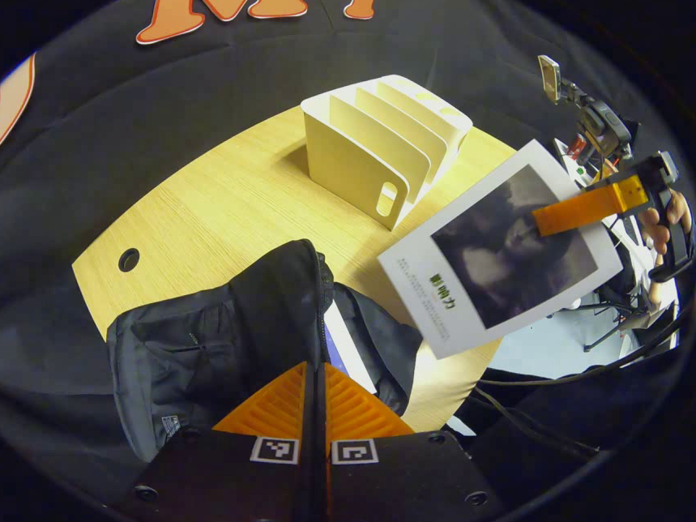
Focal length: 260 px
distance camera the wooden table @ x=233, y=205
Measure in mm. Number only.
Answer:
508
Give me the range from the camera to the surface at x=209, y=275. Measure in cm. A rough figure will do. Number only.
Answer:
43
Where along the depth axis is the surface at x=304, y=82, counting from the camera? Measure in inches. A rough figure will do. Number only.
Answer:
24
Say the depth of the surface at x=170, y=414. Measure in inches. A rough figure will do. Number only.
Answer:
10
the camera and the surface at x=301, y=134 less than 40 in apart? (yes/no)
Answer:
Yes
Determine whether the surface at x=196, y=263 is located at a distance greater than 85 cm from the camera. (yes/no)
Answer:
No
